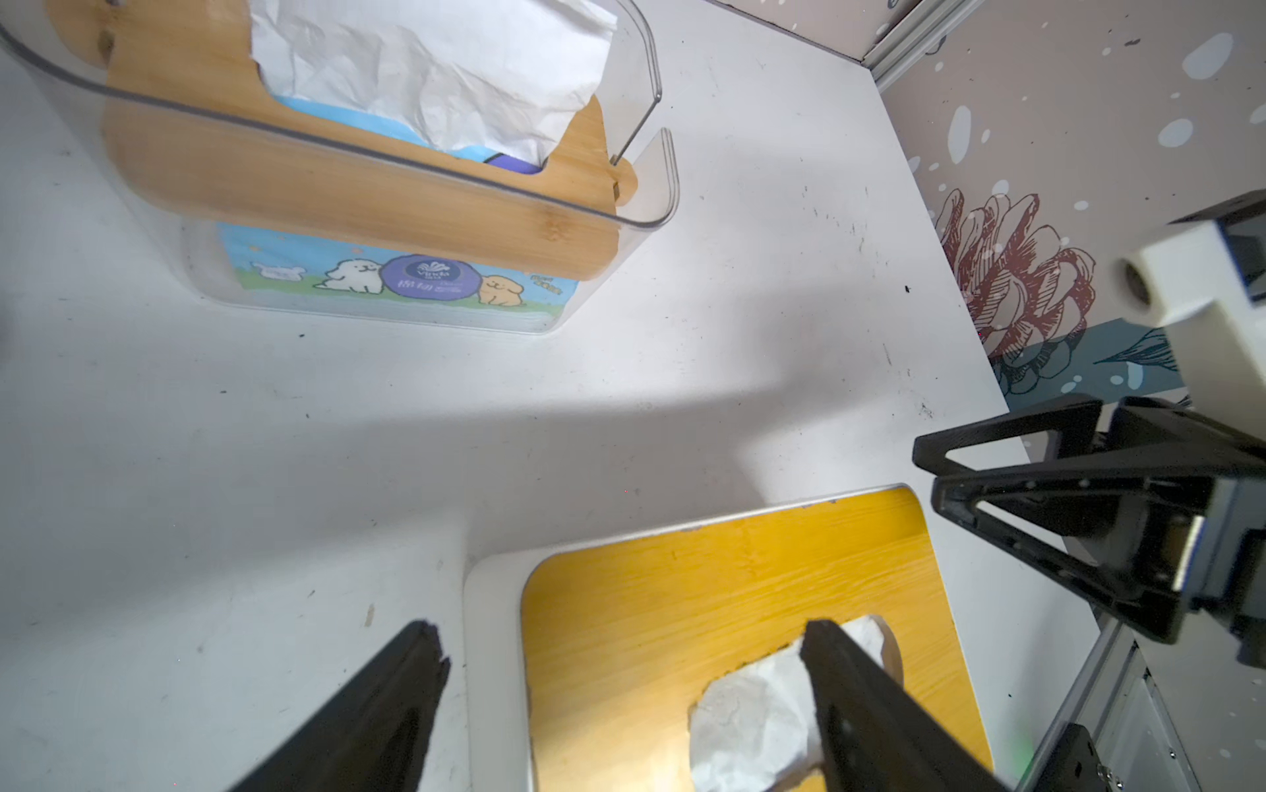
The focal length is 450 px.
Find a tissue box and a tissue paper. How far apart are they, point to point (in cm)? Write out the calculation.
Tissue box: pixel (297, 210), depth ≈ 14.4 cm
Tissue paper: pixel (485, 72), depth ≈ 15.9 cm
Difference in the image plane ≈ 7.7 cm
Depth difference = 15.9 − 14.4 = 1.5 cm
Distance = √(difference in the image plane² + depth difference²) = √(7.7² + 1.5²) = 7.8 cm
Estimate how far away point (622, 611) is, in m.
0.133
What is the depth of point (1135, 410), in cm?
20.0
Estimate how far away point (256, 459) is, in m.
0.176
